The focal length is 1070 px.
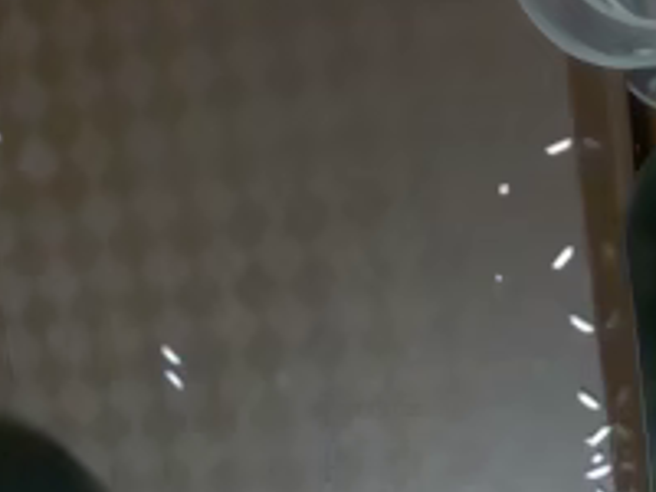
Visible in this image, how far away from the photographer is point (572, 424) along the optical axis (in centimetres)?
26.4

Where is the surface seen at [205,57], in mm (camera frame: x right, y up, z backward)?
(-32, 50, -293)

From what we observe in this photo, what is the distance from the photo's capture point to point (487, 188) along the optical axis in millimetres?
268

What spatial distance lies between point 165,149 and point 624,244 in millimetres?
127

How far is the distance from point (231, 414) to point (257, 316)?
30 millimetres

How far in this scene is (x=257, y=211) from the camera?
291 mm

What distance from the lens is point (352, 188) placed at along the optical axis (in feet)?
0.921

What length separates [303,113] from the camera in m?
0.284

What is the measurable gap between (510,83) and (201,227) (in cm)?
9.3

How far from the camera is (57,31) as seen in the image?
12.17 inches

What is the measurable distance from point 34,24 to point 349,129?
3.87 inches

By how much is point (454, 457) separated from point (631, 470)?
46mm

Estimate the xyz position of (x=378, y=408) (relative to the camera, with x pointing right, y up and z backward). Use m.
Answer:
(0.014, -0.044, -0.283)

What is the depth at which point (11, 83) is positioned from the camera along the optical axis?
1.037ft

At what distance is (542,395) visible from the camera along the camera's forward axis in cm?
26.6

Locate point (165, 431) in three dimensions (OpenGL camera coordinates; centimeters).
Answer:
(-4.6, -5.4, -30.7)

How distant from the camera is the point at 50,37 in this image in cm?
31.0

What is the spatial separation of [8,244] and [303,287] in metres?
0.094
